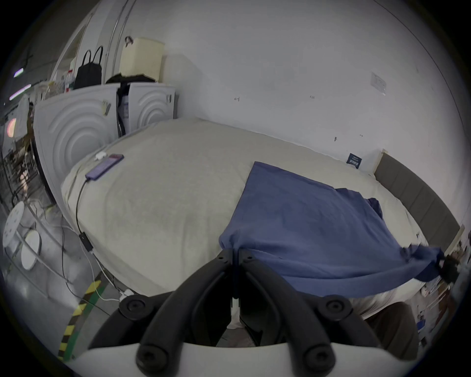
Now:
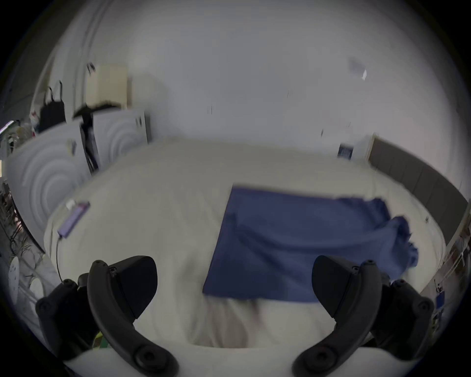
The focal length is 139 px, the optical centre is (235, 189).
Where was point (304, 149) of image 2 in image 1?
[317, 150]
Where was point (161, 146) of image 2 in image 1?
[188, 123]
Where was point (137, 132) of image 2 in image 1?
[166, 108]
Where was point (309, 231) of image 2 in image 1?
[311, 203]
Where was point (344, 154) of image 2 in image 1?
[352, 163]
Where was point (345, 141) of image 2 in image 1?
[355, 151]
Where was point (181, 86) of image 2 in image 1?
[213, 73]
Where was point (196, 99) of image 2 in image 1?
[226, 87]
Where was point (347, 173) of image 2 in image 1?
[351, 177]
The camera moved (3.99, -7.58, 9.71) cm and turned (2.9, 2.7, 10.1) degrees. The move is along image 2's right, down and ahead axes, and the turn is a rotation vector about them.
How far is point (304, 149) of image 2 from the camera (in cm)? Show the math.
Match in image 1: (317, 150)
Lens distortion: too large to triangulate
Estimated depth ≈ 109.9 cm
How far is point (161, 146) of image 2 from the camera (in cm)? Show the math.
Match in image 1: (188, 123)
Lens distortion: too large to triangulate
Estimated depth ≈ 85.2 cm
